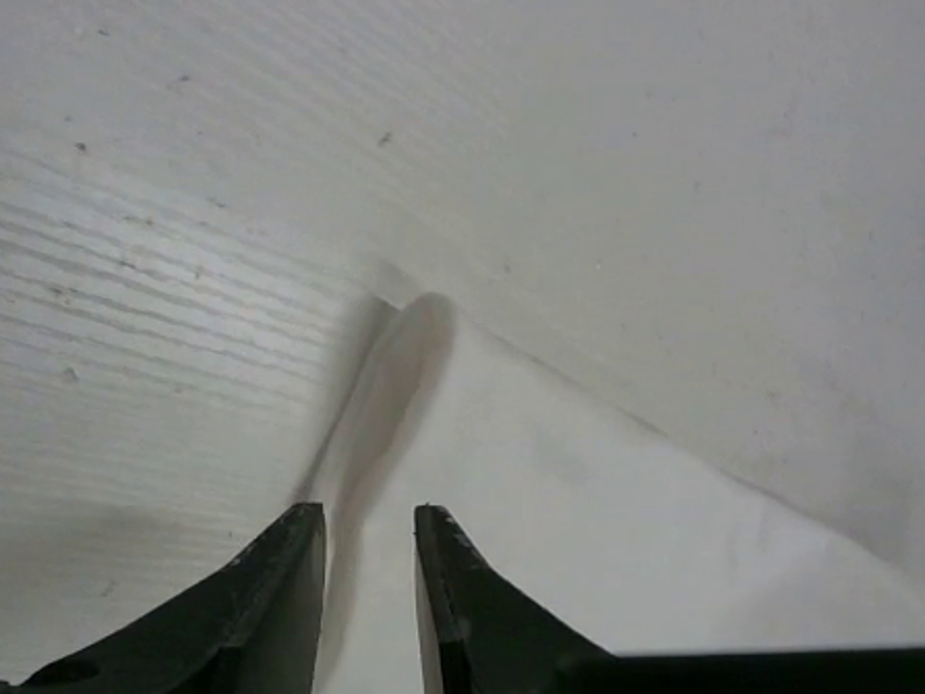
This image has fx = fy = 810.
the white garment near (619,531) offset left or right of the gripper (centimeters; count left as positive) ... -8
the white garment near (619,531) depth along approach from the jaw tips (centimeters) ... 6
